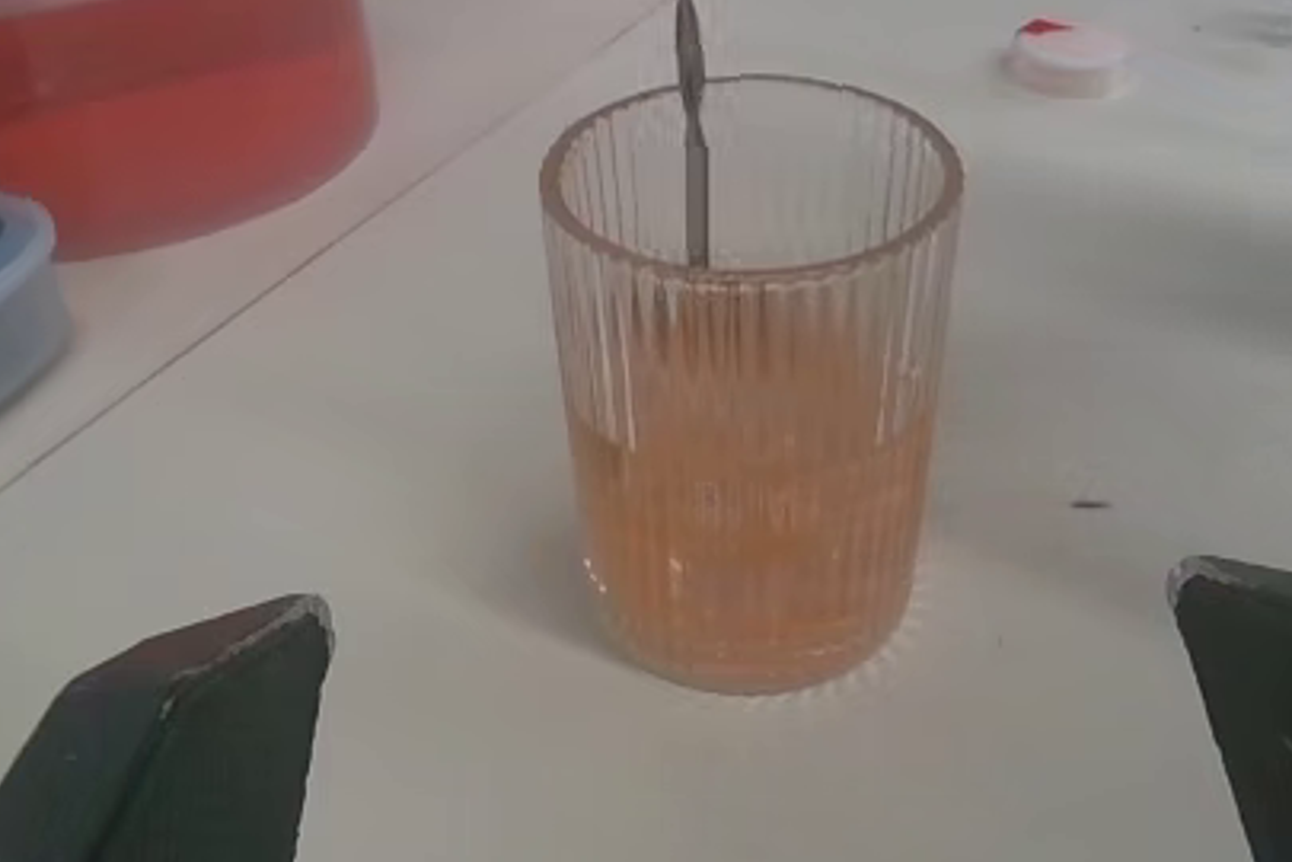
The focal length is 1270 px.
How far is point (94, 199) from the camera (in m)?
0.36
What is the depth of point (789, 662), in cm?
23.6
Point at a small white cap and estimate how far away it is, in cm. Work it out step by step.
Location: (1060, 59)
Edge pixels: (1010, 51), (1126, 72)
Size in the image = √((1126 − 1010)² + (72 − 51)²) = 118 px
Real size ≈ 3.8 cm
Distance = focal length × real size ÷ size in the image = 1270 × 3.8 ÷ 118 = 40.9 cm
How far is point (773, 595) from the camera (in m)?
0.23
